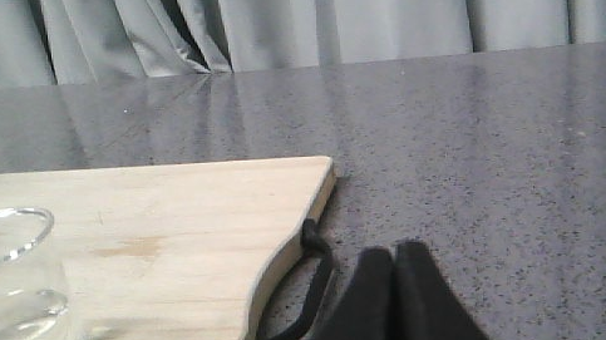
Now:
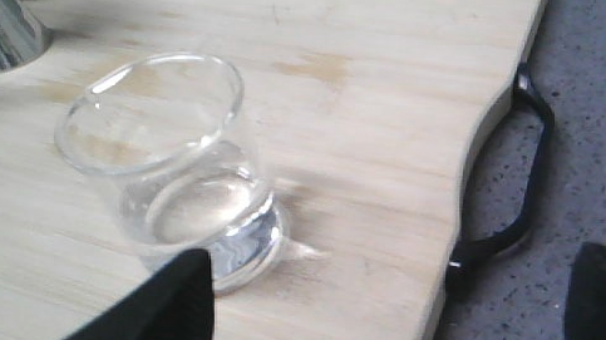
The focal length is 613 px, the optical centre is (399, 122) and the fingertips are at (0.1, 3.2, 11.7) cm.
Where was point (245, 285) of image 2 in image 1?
out of view
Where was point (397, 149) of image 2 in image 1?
[199, 290]
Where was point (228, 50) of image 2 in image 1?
[53, 248]
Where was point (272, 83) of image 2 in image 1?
[93, 264]
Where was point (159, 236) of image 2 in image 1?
out of view
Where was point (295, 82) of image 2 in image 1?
[113, 260]
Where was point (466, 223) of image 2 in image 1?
[258, 337]
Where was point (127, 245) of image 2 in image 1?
out of view
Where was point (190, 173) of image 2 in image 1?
[8, 318]
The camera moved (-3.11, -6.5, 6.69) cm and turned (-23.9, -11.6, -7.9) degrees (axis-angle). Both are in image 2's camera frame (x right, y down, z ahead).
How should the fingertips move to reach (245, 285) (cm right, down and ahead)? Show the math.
In image 1: out of view, so can't triangulate
Depth by eye ≈ 18.8 cm
Right of the camera = (x − centre x) × depth / focal length = (245 − 399) × 18.8 / 613 = -4.7 cm
Down from the camera = (y − centre y) × depth / focal length = (285 − 122) × 18.8 / 613 = 5.0 cm
Offset = (right, down, depth) − fingertips = (-4.7, 5.0, 18.8) − (0.1, 3.2, 11.7) = (-4.8, 1.8, 7.1) cm
Between the fingers? no
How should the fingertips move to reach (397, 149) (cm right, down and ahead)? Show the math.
In image 1: (199, 290)
Lens distortion: small
With the camera's turn undone = (199, 290) rotated by (23.9, 11.6, 7.9) degrees = (330, 9)
Disparity in y = 9 − 149 = -140 px
Pixels from centre = 9 − 122 = -113 px
Depth = (focal length × move down − pixels from centre × move ahead) / disparity = (613 × (-6.5) − (-113) × 6.69) / (-140) = (-3984.5 − (-755.97)) / (-140) = -3228.53 / (-140) = 23.1 cm
Right of the camera = (x − centre x) × depth / focal length = (397 − 399) × 23.1 / 613 = -0.1 cm
Down from the camera = (y − centre y) × depth / focal length = (149 − 122) × 23.1 / 613 = 1.0 cm
Offset = (right, down, depth) − fingertips = (-0.1, 1.0, 23.1) − (0.1, 3.2, 11.7) = (-0.2, -2.2, 11.4) cm
Between the fingers? no
